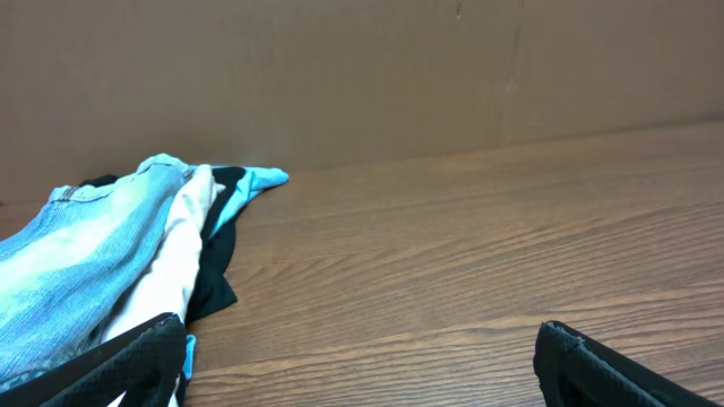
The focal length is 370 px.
**Question:** the brown wall near x=454, y=78 further from lens than pixel x=295, y=390
Write 1 for yes and 0 for no.
**Answer:** 1

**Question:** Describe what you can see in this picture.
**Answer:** A pile of blue denim, white, black and light blue fabric lies on the left side of a brown wood-grain surface, with a plain brown surface behind it and two dark gripper fingers at the bottom.

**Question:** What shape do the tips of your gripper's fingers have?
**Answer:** Tapered and angular

**Question:** How far back from the lens is pixel x=453, y=221 in mm? Reply in plain English.
**Answer:** The camera is 457 millimetres from pixel x=453, y=221.

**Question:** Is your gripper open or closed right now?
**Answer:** Your gripper is open.

